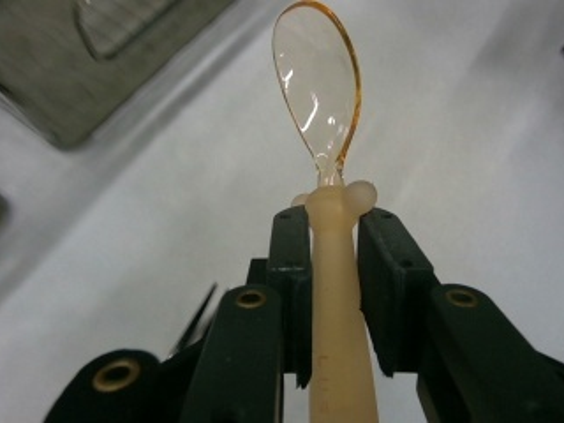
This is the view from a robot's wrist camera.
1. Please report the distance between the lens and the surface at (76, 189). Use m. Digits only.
0.177
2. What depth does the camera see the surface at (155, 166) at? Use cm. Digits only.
18.3
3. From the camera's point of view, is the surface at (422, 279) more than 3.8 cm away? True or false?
True.
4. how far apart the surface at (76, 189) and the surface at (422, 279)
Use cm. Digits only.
16.0
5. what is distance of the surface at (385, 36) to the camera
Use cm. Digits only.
22.2
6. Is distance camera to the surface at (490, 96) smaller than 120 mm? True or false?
False.
